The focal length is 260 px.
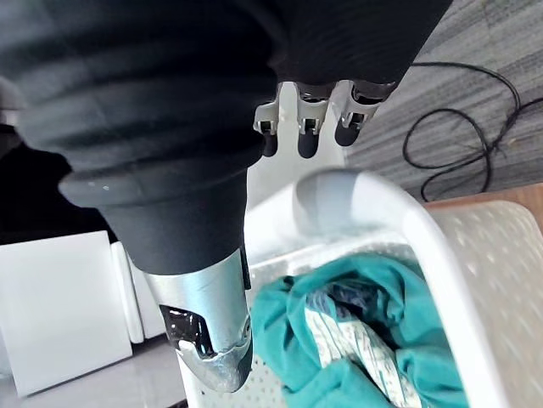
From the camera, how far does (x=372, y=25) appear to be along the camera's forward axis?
0.201 ft

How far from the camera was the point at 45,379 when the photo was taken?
0.34m

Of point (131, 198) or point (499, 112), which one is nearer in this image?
point (131, 198)

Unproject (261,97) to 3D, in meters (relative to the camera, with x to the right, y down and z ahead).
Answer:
(-0.001, -0.026, 0.059)

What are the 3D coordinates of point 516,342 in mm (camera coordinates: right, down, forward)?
(86, 45, 86)

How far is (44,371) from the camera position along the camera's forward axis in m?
0.34

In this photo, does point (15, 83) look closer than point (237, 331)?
Yes

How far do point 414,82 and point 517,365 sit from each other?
713mm

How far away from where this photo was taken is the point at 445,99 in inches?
22.73

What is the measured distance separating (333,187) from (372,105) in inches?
1.75

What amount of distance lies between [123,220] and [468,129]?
0.70m

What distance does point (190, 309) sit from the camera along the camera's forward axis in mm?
77

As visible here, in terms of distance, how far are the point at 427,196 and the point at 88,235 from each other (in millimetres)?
726

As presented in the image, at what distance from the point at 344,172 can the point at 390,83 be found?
0.122ft

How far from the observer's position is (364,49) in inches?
2.73

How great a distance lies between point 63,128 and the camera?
0.05m

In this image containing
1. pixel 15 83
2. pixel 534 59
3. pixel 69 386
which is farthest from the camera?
pixel 534 59

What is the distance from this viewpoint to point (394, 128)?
26.89 inches

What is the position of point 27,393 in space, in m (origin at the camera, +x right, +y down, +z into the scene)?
(-0.315, 0.239, 0.331)

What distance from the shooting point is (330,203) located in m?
0.12

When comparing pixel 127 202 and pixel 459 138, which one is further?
pixel 459 138

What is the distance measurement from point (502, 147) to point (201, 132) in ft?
2.20

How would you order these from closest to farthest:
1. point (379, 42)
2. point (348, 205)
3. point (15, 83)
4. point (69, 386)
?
1. point (15, 83)
2. point (379, 42)
3. point (348, 205)
4. point (69, 386)
